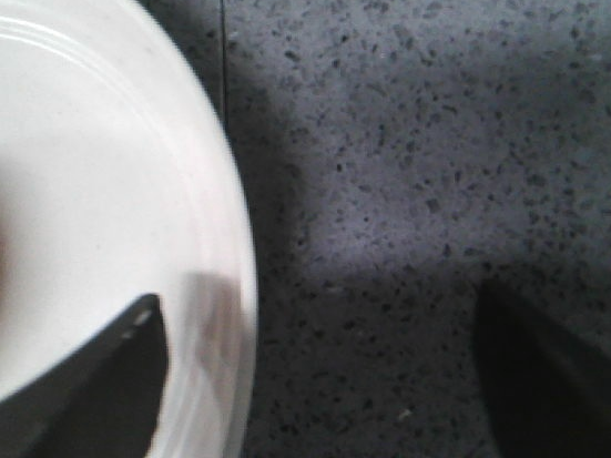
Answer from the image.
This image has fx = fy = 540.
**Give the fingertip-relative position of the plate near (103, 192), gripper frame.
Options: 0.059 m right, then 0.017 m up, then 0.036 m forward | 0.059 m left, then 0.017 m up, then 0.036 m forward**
0.059 m left, then 0.017 m up, then 0.036 m forward

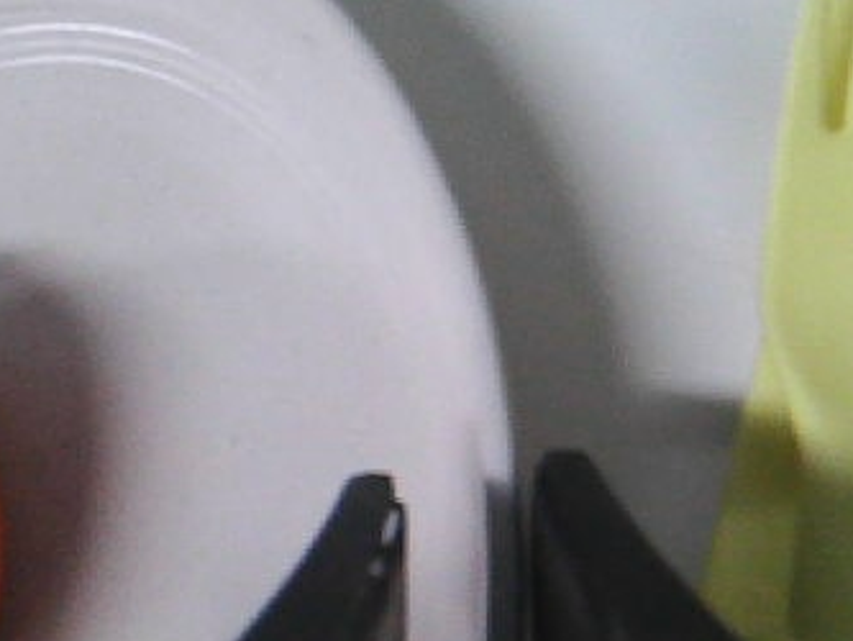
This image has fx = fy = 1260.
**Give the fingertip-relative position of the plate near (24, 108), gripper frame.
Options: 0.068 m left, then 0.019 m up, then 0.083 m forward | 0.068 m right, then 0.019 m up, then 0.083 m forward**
0.068 m left, then 0.019 m up, then 0.083 m forward

